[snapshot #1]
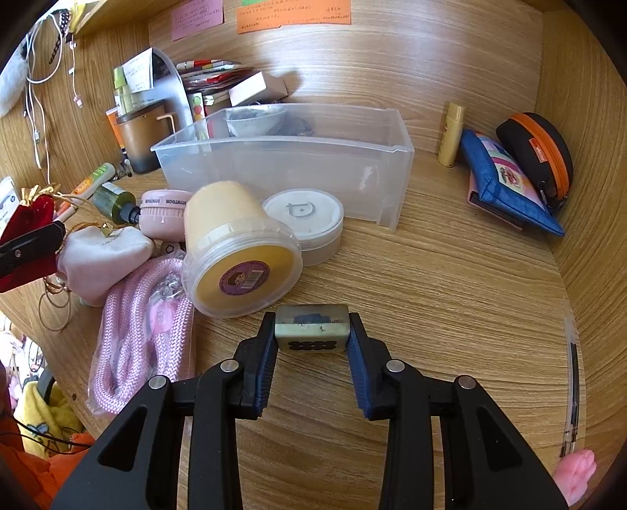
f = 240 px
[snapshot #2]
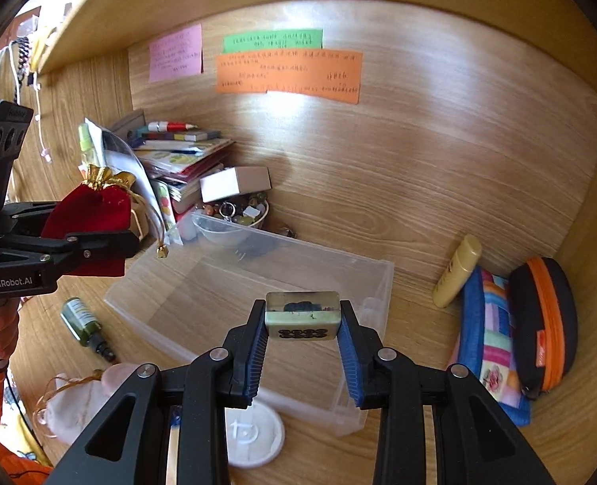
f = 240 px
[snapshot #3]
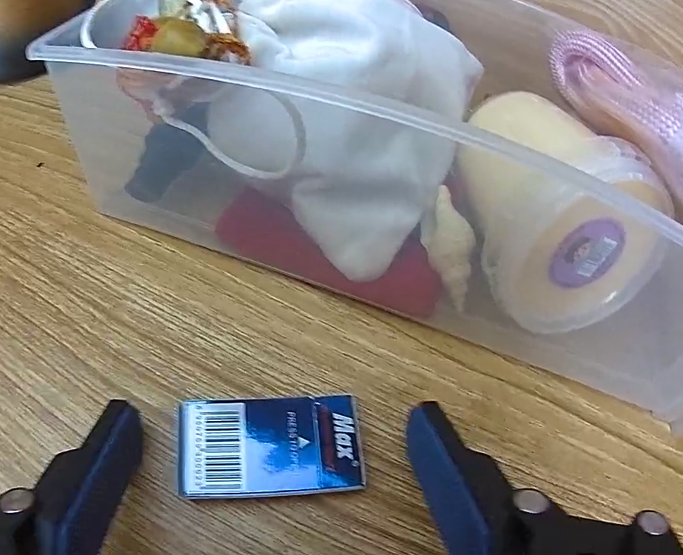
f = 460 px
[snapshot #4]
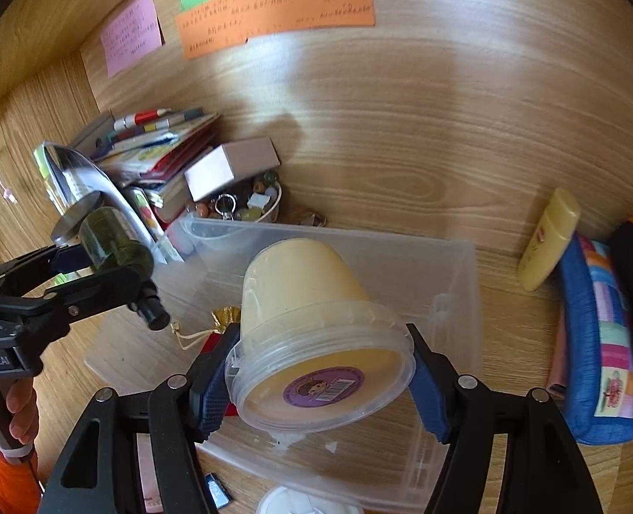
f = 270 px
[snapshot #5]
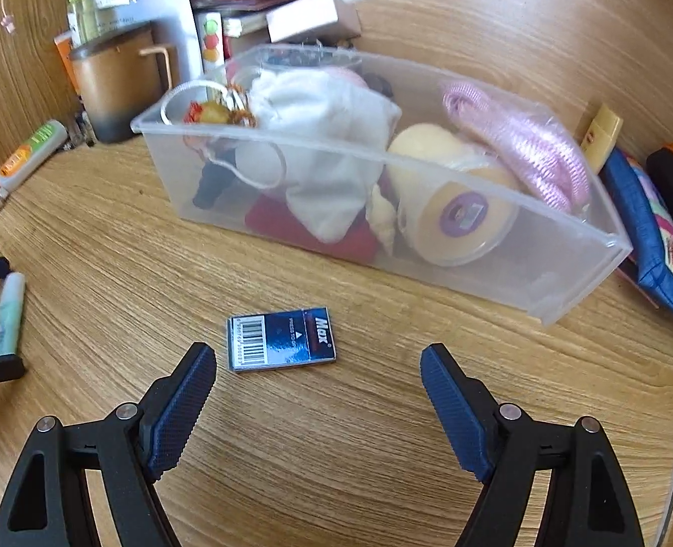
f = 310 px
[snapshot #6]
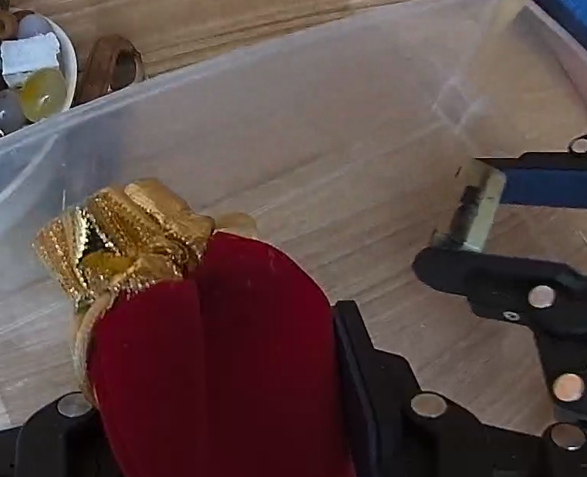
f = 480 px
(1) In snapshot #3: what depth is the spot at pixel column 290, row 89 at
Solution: 9.4 cm.
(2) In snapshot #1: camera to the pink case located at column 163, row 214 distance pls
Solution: 15.5 cm.
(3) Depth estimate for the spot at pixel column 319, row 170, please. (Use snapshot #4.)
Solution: 27.3 cm.
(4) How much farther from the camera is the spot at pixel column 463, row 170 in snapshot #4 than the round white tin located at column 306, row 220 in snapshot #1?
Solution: 3.5 cm.
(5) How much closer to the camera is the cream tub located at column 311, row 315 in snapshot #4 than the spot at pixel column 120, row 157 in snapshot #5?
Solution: 15.2 cm.
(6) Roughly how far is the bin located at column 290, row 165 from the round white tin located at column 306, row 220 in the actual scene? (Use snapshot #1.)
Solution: 5.3 cm.
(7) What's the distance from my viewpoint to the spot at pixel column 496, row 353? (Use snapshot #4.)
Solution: 17.6 cm.
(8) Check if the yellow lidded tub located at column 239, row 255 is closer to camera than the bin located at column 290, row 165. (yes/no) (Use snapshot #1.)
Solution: Yes.
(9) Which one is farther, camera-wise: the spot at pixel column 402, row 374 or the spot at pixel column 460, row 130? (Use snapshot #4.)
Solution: The spot at pixel column 460, row 130.
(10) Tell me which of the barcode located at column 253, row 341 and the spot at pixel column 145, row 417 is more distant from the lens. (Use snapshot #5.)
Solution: The barcode located at column 253, row 341.
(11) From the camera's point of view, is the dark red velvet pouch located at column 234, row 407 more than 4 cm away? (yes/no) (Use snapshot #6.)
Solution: Yes.
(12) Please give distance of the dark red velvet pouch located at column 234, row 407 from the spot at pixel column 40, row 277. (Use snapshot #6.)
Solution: 11.2 cm.
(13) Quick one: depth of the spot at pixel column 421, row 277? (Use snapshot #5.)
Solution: 16.5 cm.
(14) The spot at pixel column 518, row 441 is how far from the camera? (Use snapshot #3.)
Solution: 13.0 cm.
